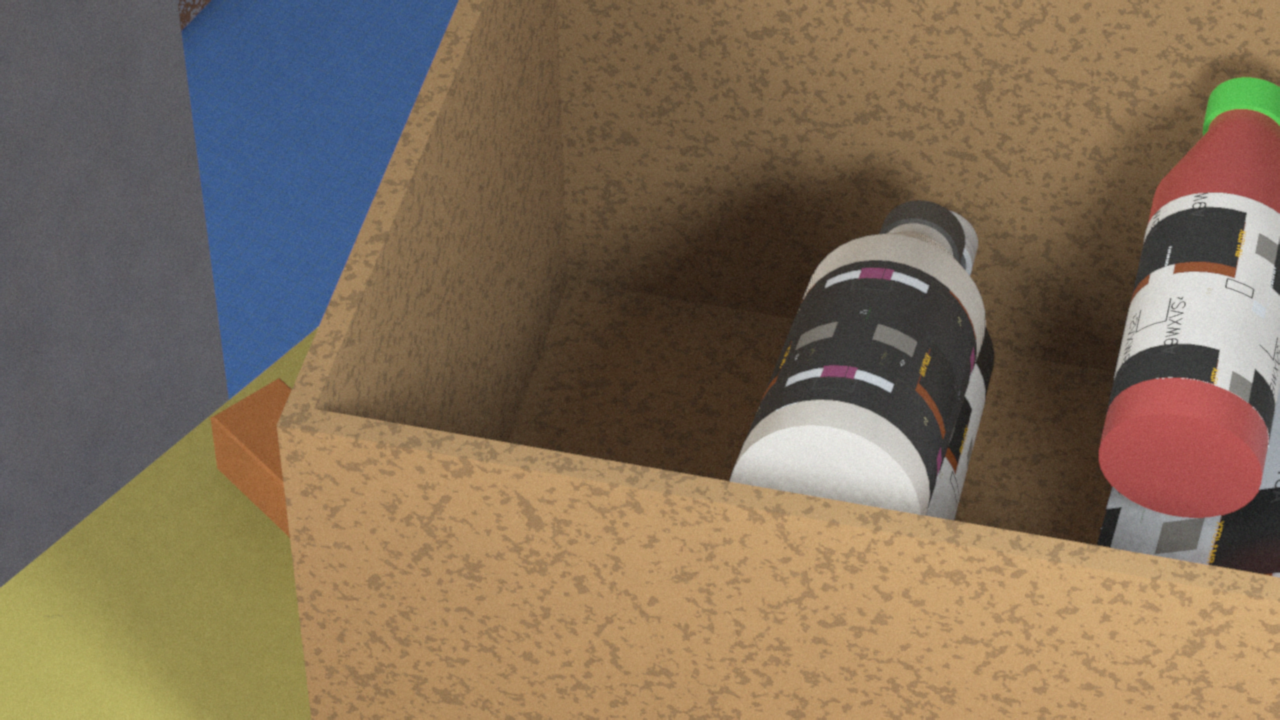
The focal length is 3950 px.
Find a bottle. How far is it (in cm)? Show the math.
Pixel: (872, 369)
Edges: (791, 328), (967, 387)
Apparent size = sqrt((967 - 791)**2 + (387 - 328)**2) = 186 px
Physical size ~ 6.1 cm
Distance from the camera = focal length * physical size / apparent size = 3950 * 6.1 / 186 = 129.5 cm
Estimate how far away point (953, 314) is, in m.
1.307
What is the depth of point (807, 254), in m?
1.513
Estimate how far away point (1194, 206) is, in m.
1.306
